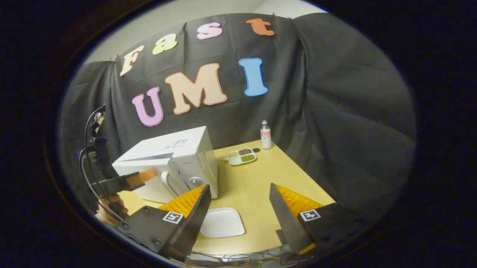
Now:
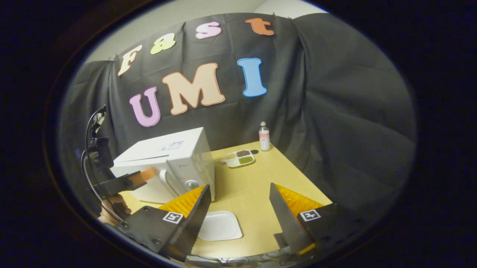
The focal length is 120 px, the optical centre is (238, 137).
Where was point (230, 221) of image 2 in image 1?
[233, 218]
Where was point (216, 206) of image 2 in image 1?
[219, 202]
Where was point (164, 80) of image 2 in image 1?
[166, 80]
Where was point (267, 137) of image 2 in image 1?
[268, 136]
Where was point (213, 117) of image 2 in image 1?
[216, 116]
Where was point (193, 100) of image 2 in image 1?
[196, 100]
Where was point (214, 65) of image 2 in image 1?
[216, 65]
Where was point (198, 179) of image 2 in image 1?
[202, 177]
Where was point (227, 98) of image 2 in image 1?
[229, 97]
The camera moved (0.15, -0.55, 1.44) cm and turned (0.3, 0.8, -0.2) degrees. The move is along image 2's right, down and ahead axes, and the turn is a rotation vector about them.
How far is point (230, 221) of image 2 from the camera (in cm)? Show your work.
Match in image 1: (233, 218)
Lens distortion: too large to triangulate
Estimated depth ~ 28.2 cm
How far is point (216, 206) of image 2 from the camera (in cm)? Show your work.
Match in image 1: (219, 202)
Lens distortion: too large to triangulate
Estimated depth ~ 36.3 cm
